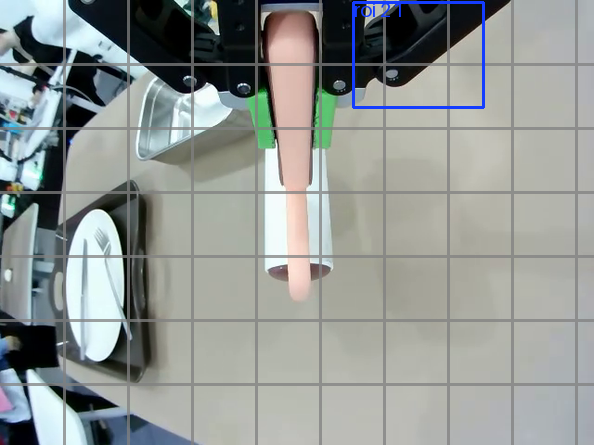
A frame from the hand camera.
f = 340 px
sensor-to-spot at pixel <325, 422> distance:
10.2 in
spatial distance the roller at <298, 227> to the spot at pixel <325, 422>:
7.9 in
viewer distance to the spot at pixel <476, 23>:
2.9 in
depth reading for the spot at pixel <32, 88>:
69.0 in
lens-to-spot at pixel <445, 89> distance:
9.9 in
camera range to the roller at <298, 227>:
6.5 in
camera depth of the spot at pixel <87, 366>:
18.6 in
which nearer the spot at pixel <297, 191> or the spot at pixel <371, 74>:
the spot at pixel <371, 74>
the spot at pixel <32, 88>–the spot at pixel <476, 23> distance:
107.1 in
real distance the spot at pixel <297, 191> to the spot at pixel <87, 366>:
21.8 in
